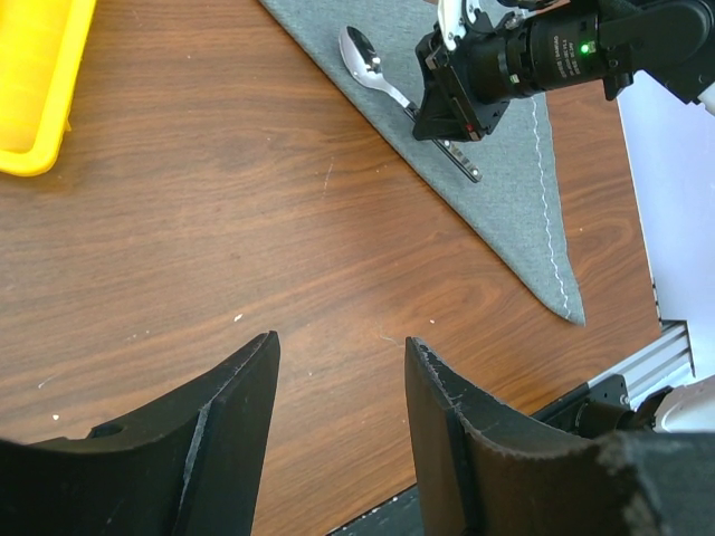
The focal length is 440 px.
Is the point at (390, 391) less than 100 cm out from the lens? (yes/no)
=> Yes.
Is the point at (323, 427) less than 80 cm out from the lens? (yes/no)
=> Yes.
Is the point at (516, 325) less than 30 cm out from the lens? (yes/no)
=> No.
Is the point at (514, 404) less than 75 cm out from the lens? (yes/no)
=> Yes.
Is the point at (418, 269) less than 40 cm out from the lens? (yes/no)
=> No.
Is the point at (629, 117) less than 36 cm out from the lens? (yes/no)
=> No.
